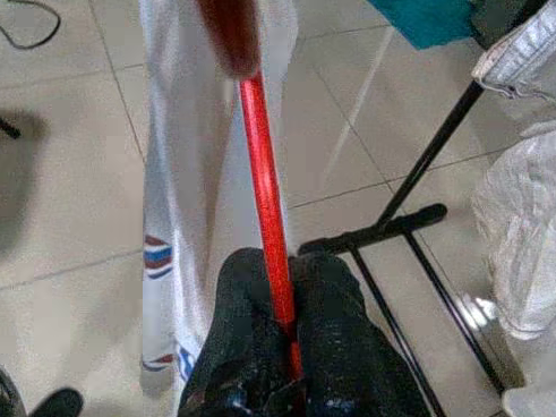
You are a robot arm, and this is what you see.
* **the surface at (73, 292) depth:** 871 mm
* **the surface at (251, 294) depth:** 76 mm
* **the surface at (63, 139) depth:** 1054 mm
* **the surface at (93, 296) depth:** 876 mm
* **the surface at (422, 406) depth:** 63 mm
* **the surface at (375, 282) depth:** 1047 mm
* **range the surface at (251, 294) to the surface at (93, 296):** 891 mm
